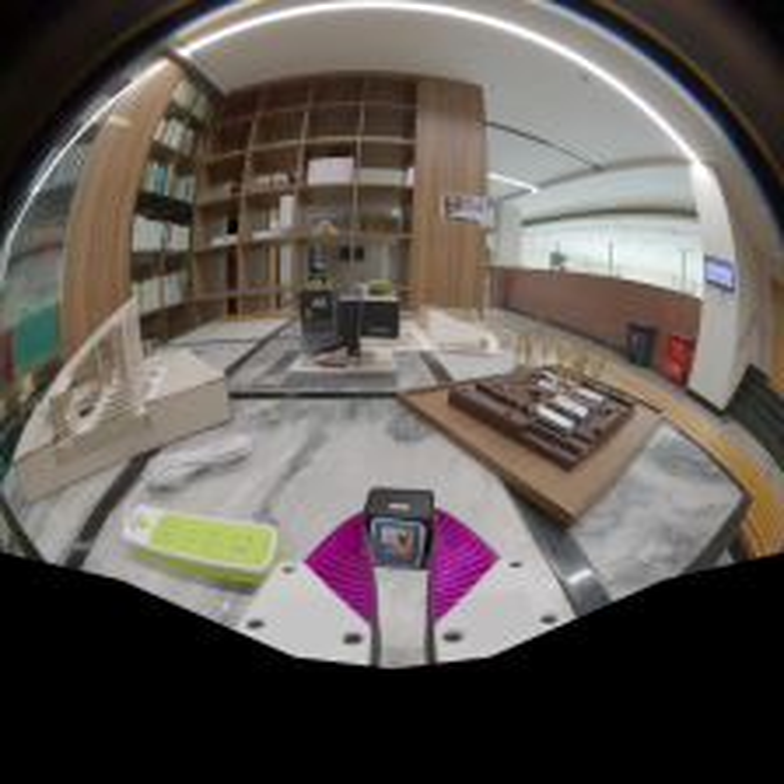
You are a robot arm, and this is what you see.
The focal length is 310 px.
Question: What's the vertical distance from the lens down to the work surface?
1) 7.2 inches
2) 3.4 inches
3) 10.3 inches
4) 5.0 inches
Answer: 3) 10.3 inches

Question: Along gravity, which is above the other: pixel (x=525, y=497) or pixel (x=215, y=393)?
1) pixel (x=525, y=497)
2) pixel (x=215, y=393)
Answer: 2) pixel (x=215, y=393)

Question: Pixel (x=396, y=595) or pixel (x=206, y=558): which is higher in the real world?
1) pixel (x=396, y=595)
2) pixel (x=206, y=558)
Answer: 2) pixel (x=206, y=558)

